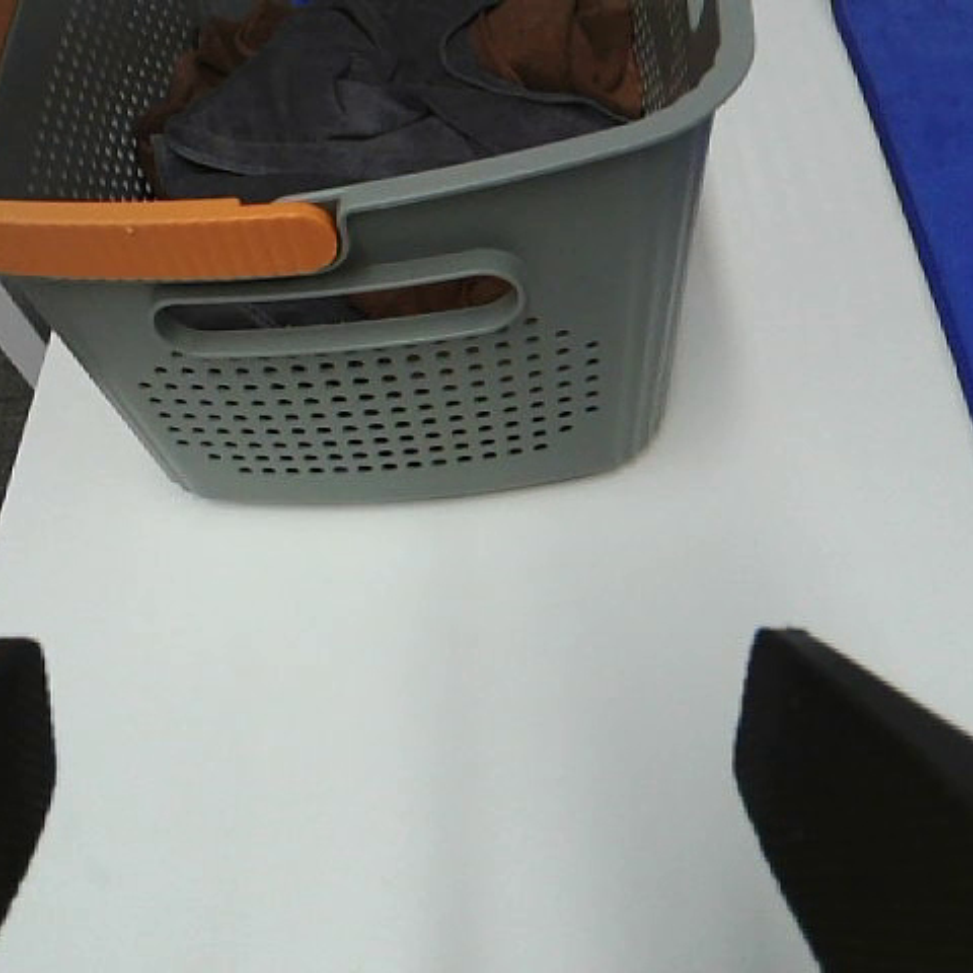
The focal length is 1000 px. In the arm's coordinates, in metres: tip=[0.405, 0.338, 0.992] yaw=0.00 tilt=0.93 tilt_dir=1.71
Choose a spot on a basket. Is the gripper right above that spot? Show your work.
Basket: pixel (540, 386)
Spot straight below the gripper: (505, 941)
Offset right in the image ~ 0.026 m
Offset up in the image ~ 0.174 m
Image right, in the arm's axes = (cos(yaw), sin(yaw)) = (cos(0.00), sin(0.00)) = (1.000, 0.000)
Image up, in the arm's axes = (-sin(yaw), cos(yaw)) = (0.000, 1.000)
Move = offset right * image right + offset up * image up = 0.026 * (1.000, 0.000) + 0.174 * (0.000, 1.000) = (0.026, 0.174) m
Target = tip + move = (0.405, 0.338) + (0.026, 0.174) = (0.431, 0.512) m
Length of the move = sqrt(0.026**2 + 0.174**2) = 0.176 m
Lined up (within 0.02 m)? 0.176 >= 0.02, so no
